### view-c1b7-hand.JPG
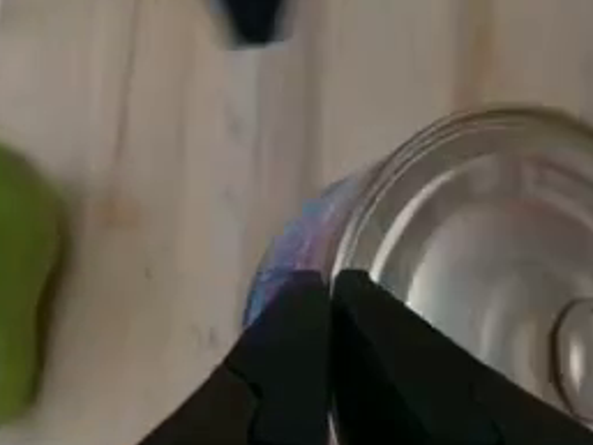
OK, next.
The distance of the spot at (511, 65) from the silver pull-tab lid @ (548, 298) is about 9.1 cm.
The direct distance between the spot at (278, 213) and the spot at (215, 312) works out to 3.4 cm.
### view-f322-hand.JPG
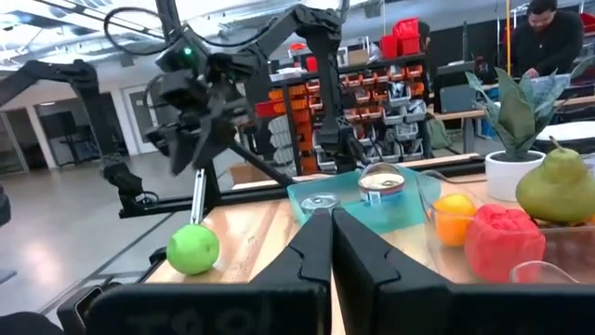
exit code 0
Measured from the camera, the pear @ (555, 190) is 34.4 cm away.
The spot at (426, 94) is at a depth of 217.7 cm.
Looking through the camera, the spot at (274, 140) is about 287.7 cm away.
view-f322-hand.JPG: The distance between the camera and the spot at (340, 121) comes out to 72.1 cm.
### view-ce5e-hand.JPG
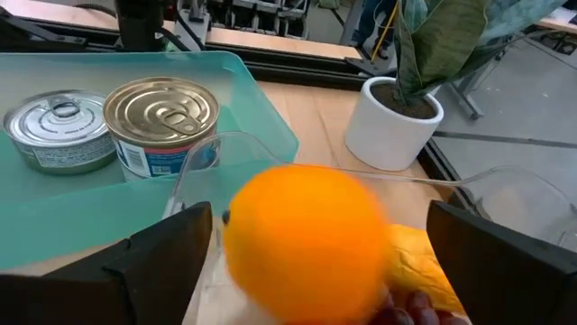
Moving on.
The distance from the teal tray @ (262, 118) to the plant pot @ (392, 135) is 13.7 cm.
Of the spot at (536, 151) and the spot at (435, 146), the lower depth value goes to the spot at (435, 146).
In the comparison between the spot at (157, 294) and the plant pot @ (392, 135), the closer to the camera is the spot at (157, 294).
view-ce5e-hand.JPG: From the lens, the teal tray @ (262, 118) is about 29.6 cm away.
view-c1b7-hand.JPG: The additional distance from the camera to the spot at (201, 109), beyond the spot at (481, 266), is 11.2 cm.
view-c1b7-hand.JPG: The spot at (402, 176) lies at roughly 11.9 cm from the camera.
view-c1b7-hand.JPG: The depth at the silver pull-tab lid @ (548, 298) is 12.3 cm.
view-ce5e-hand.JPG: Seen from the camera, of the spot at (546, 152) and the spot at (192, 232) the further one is the spot at (546, 152).
